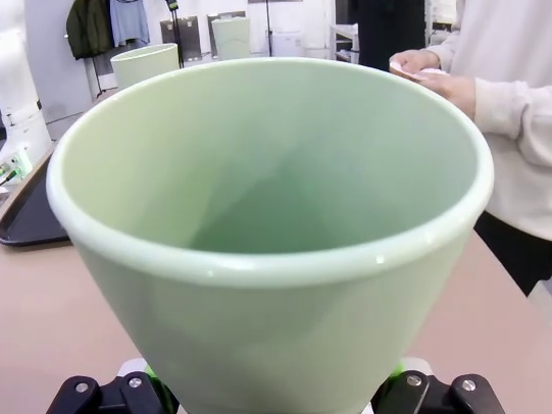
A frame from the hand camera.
### Need depth of pixel column 466, row 258 from the camera. I need it in cm. Digits only.
30.8

### Pixel column 388, row 80 — depth (cm)? Digits only.
10.0

### For this image, is pixel column 515, row 42 less than 80 cm away from the camera?
Yes

